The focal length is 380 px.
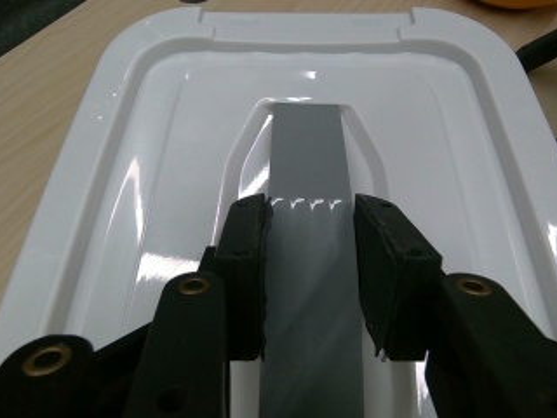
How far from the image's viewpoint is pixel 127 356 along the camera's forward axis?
0.216 ft

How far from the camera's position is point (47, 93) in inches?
13.11

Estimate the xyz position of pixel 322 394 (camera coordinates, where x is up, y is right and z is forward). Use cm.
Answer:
(-4.1, 1.0, 8.3)

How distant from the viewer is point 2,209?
27.6 centimetres

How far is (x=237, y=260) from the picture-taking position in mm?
76

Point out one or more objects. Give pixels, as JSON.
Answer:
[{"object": "flat grey handle", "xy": [308, 164]}]

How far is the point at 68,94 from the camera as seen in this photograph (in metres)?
0.331

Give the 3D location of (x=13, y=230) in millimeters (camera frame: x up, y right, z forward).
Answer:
(-15, -189, 268)

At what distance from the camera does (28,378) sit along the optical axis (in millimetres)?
52

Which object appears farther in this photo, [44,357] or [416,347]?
[416,347]

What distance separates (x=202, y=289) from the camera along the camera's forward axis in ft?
0.230

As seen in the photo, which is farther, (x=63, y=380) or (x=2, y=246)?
(x=2, y=246)

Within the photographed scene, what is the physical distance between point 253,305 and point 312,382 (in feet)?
0.077

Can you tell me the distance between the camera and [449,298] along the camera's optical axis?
0.220 ft

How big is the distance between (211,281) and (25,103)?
34.7cm

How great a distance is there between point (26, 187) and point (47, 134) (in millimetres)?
51

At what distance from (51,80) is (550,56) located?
431mm

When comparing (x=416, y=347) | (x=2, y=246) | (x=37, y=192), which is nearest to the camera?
(x=416, y=347)
